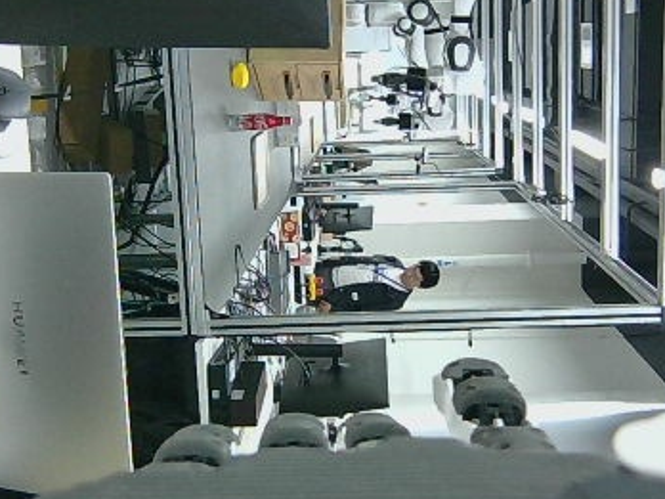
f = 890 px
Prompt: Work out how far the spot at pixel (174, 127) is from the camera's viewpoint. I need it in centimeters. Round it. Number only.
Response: 190

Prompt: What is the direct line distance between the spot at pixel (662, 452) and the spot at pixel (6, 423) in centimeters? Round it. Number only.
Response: 87

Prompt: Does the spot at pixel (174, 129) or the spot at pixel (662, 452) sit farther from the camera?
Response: spot at pixel (174, 129)

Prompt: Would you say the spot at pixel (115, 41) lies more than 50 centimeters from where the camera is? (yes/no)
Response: yes

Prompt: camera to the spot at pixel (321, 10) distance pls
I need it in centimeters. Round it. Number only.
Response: 76

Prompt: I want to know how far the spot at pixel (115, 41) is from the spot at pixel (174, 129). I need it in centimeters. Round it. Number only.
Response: 110

